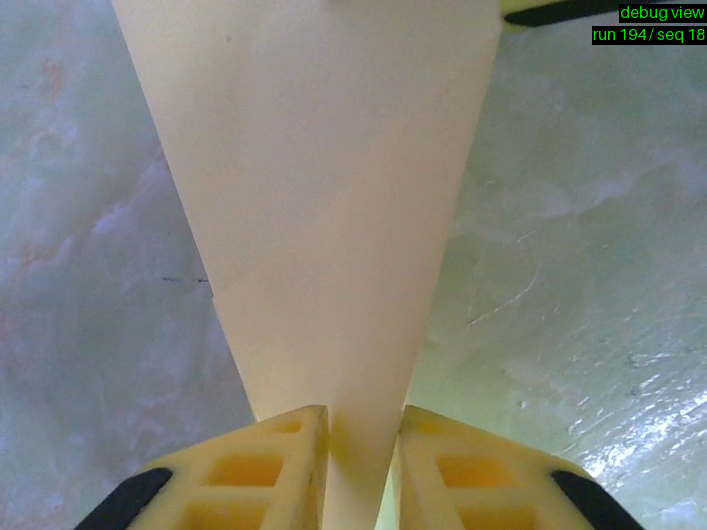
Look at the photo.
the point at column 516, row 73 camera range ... 11.2 centimeters
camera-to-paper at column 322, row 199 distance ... 12.3 centimeters
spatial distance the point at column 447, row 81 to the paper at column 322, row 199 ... 4.6 centimeters
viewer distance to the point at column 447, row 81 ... 11.4 centimeters
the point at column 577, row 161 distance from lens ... 10.7 centimeters
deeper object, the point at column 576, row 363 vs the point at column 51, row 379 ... the point at column 51, row 379
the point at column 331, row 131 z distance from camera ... 12.2 centimeters
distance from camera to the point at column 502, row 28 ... 11.3 centimeters
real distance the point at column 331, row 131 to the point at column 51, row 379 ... 12.9 centimeters
